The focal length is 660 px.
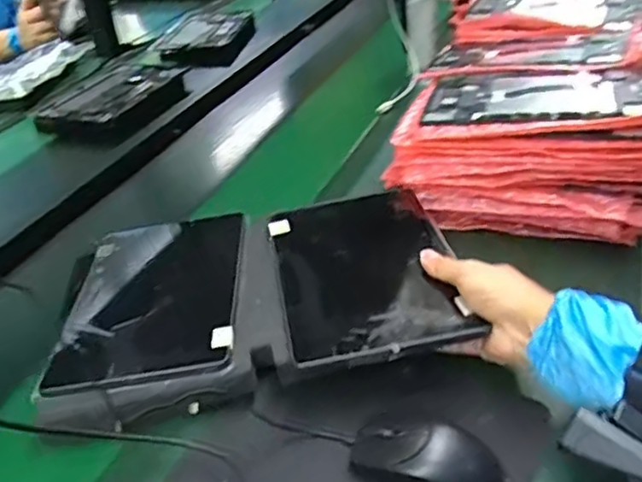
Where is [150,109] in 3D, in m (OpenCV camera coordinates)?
(-0.299, -0.230, 1.154)

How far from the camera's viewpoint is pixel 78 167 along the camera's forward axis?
3.650ft

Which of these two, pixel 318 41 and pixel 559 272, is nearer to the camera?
pixel 559 272

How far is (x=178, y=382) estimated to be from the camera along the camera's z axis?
0.55 m

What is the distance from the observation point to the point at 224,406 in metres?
0.56

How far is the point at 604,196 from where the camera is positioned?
694 mm

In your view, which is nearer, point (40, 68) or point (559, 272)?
point (559, 272)

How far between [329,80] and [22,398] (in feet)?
2.65

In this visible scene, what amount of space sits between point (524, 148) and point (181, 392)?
1.415 feet

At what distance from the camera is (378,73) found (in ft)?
3.77

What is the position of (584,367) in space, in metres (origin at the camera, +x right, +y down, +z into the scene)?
(0.189, 0.090, 0.470)

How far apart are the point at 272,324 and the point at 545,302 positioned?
0.768 ft

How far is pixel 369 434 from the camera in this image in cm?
50.9

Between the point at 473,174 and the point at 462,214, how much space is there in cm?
5.2

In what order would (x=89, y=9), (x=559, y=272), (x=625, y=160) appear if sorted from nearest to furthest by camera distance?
(x=625, y=160), (x=559, y=272), (x=89, y=9)

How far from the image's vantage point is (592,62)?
0.77m

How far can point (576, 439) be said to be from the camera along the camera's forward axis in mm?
443

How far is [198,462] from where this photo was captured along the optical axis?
20.56 inches

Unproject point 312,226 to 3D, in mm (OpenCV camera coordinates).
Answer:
(-10, -16, 705)

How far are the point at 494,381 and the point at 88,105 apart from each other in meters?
0.86

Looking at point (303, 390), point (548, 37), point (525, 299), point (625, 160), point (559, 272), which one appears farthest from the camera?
point (548, 37)

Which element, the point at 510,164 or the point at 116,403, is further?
the point at 510,164

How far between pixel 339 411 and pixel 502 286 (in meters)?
0.17
